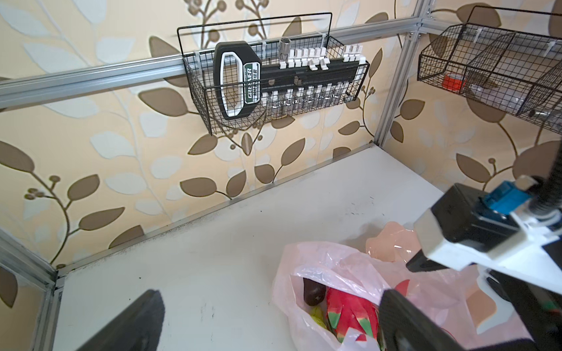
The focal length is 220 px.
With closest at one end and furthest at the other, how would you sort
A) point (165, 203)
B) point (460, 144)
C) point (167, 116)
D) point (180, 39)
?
point (180, 39), point (167, 116), point (165, 203), point (460, 144)

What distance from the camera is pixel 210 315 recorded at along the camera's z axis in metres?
0.489

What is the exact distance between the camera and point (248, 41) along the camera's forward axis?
0.503 meters

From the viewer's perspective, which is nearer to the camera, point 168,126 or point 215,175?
point 168,126

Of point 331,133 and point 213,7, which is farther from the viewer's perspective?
point 331,133

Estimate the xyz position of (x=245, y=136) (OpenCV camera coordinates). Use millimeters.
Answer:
(-104, -106, 646)

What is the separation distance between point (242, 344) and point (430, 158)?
0.820 m

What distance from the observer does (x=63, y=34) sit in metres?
0.352

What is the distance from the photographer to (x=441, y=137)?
77.4cm

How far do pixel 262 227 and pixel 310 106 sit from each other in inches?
13.82

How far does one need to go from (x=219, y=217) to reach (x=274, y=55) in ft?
1.487

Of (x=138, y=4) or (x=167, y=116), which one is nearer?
(x=138, y=4)

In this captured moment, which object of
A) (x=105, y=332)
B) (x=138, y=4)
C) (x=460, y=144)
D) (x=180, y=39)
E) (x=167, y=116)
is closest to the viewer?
(x=105, y=332)

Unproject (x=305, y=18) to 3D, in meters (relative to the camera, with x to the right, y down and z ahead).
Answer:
(0.059, -0.356, 0.538)

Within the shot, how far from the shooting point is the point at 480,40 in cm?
57.6

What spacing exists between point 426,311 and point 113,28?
0.722 meters

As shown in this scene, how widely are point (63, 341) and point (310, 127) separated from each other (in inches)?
31.44

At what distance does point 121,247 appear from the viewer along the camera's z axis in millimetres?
621

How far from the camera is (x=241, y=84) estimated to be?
1.280 feet

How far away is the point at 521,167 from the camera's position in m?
0.619

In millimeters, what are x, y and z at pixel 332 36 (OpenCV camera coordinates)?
(129, -331, 569)

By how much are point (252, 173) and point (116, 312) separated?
1.563ft

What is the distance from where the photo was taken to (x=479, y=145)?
68.6cm
